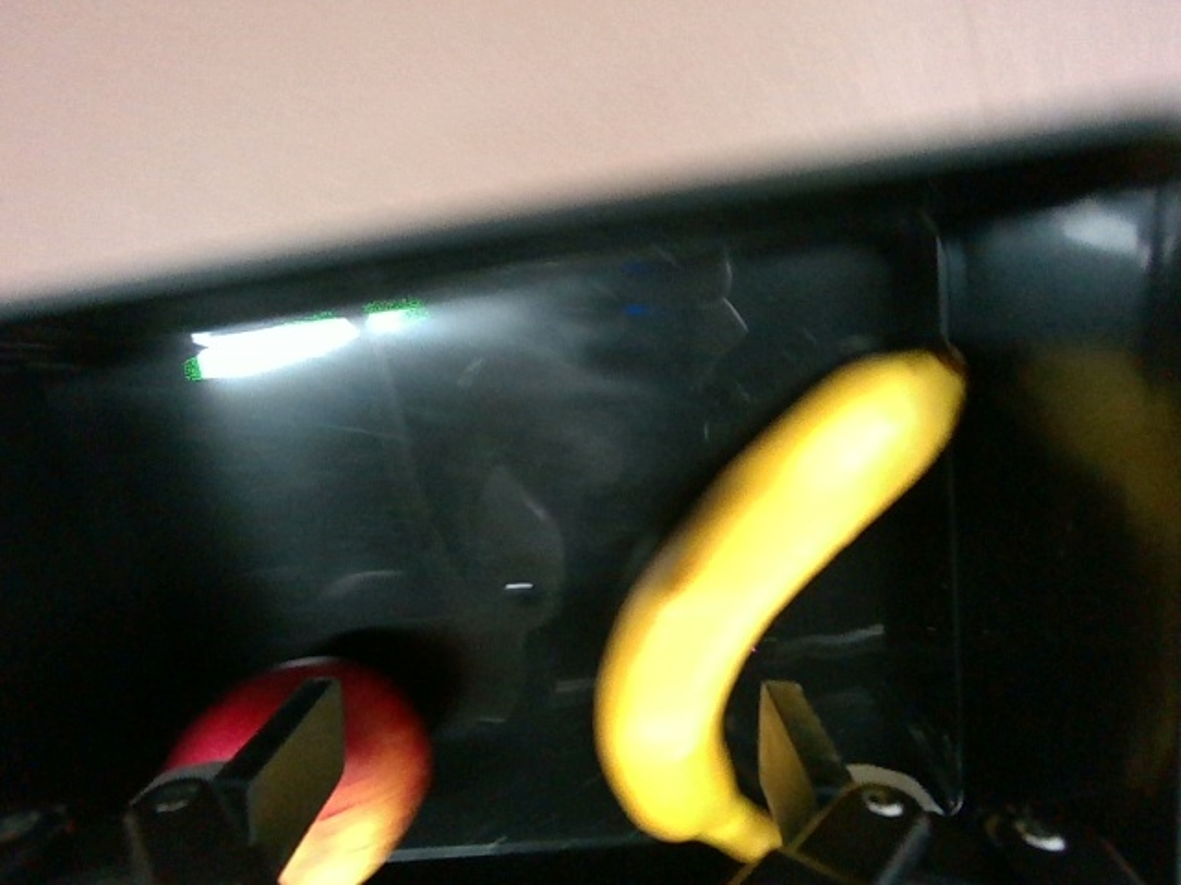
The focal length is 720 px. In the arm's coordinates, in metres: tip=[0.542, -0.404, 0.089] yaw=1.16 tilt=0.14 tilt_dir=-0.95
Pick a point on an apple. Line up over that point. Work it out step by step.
Apple: pixel (375, 801)
Where the gripper would land: (586, 573)
Gap right in the image ~ -0.061 m
Gap up in the image ~ -0.054 m
Image right, in the arm's axes = (cos(yaw), sin(yaw)) = (cos(1.16), sin(1.16)) = (0.399, 0.917)
Image up, in the arm's axes = (-sin(yaw), cos(yaw)) = (-0.917, 0.399)
Move = gap right * image right + gap up * image up = -0.061 * (0.399, 0.917) + (-0.054) * (-0.917, 0.399) = (0.025, -0.077) m
Goal = tip + move = (0.542, -0.404) + (0.025, -0.077) = (0.567, -0.481) m
Length of the move = sqrt(0.025**2 + (-0.077)**2) = 0.081 m
Lined up before moving (within 0.02 m)? 0.081 >= 0.02, so no
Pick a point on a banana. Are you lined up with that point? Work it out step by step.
Banana: pixel (855, 443)
Where the gripper would land: (586, 573)
Gap right in the image ~ 0.079 m
Gap up in the image ~ 0.055 m
Image right, in the arm's axes = (cos(yaw), sin(yaw)) = (cos(1.16), sin(1.16)) = (0.399, 0.917)
Image up, in the arm's axes = (-sin(yaw), cos(yaw)) = (-0.917, 0.399)
Move = gap right * image right + gap up * image up = 0.079 * (0.399, 0.917) + 0.055 * (-0.917, 0.399) = (-0.019, 0.094) m
Goal = tip + move = (0.542, -0.404) + (-0.019, 0.094) = (0.523, -0.310) m
Length of the move = sqrt((-0.019)**2 + 0.094**2) = 0.096 m
Lined up (within 0.02 m)? 0.096 >= 0.02, so no
